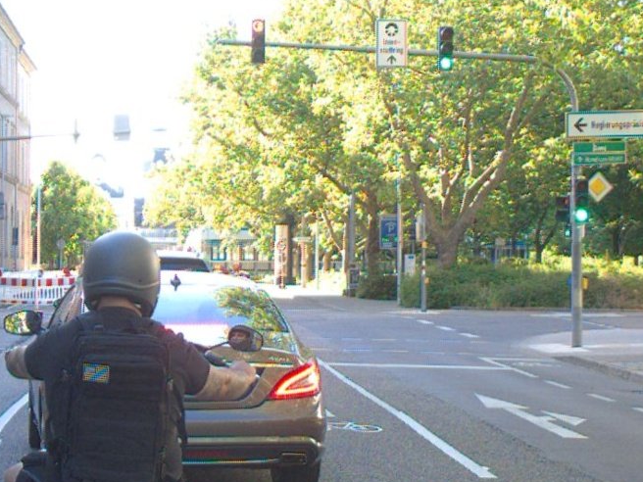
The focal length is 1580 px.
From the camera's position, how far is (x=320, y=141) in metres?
70.0

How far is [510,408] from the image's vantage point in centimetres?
1748

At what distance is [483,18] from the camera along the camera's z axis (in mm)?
49966

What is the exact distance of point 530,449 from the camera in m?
13.5

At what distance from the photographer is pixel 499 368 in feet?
80.0

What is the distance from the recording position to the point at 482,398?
739 inches

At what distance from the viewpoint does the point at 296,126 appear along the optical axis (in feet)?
232
